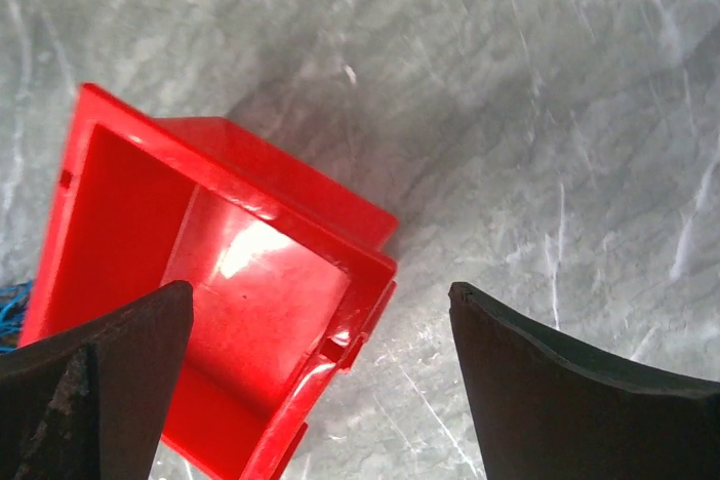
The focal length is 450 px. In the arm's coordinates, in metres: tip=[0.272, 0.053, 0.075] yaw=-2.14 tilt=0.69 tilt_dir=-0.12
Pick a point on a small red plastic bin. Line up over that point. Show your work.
Small red plastic bin: pixel (190, 205)
Where the gripper would land: (371, 237)
Gap right in the image ≈ -0.097 m
Gap up in the image ≈ 0.010 m
Image right, in the arm's axes = (cos(yaw), sin(yaw)) = (cos(-2.14), sin(-2.14)) = (-0.539, -0.842)
Image up, in the arm's axes = (-sin(yaw), cos(yaw)) = (0.842, -0.539)
Move = gap right × image right + gap up × image up = -0.097 × (-0.539, -0.842) + 0.010 × (0.842, -0.539) = (0.061, 0.076) m
New position = tip + move = (0.272, 0.053) + (0.061, 0.076) = (0.333, 0.129) m
Length of the move = √(0.061² + 0.076²) = 0.097 m
Lined up before the move (within 0.02 m)? 0.097 ≥ 0.02, so no
